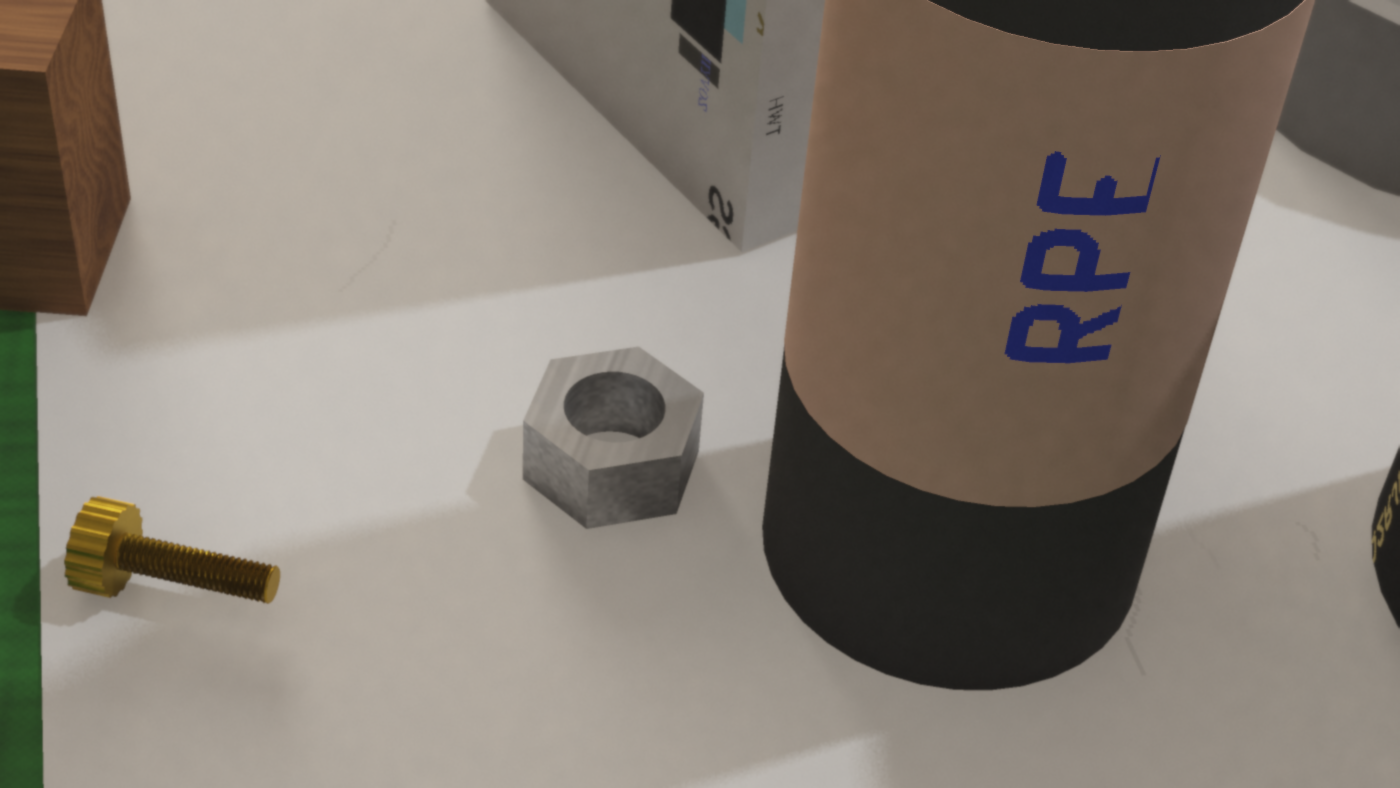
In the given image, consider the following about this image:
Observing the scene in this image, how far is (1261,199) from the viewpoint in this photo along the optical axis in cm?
42.1

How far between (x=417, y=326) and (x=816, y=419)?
0.096 metres

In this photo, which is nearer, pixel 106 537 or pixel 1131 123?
pixel 1131 123

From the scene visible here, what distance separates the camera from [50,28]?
0.350m

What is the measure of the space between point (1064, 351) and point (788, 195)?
0.401ft

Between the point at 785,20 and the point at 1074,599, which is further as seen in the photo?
the point at 785,20

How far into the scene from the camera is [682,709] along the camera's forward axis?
0.323 metres

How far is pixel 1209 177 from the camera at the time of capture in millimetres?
269

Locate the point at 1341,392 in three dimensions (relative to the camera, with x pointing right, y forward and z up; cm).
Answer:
(11.1, 38.3, 0.0)

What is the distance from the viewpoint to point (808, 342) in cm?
30.7

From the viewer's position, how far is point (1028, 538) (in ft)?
1.005

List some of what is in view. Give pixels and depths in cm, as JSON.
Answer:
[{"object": "bolt", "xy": [126, 551], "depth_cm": 32.6}]

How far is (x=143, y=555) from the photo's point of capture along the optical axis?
32.6cm

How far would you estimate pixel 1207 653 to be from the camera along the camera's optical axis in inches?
13.29

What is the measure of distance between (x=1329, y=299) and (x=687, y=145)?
12.0cm

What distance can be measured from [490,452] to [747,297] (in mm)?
60

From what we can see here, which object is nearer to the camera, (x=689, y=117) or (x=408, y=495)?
(x=408, y=495)

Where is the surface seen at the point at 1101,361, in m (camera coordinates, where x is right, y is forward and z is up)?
(0.052, 0.284, 0.004)
